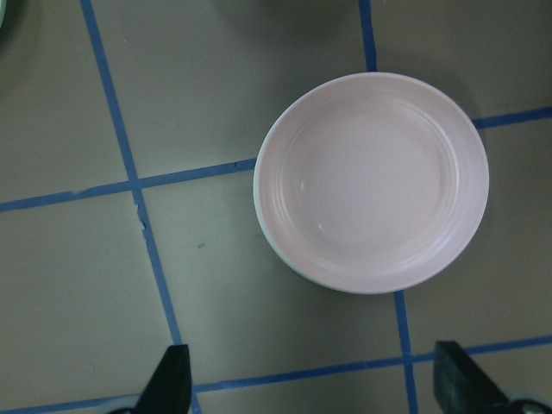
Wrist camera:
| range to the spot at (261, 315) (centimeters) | 42.6 |
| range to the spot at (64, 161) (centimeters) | 39.5 |
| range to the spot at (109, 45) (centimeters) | 36.8 |
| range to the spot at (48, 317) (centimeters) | 43.6 |
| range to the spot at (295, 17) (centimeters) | 35.6 |
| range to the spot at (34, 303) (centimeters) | 43.2 |
